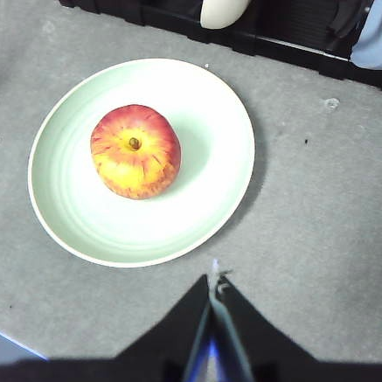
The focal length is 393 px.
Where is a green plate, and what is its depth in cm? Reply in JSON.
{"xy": [212, 192], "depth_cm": 34.7}
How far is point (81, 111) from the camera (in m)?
0.378
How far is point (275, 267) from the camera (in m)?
0.317
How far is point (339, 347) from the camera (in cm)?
29.1
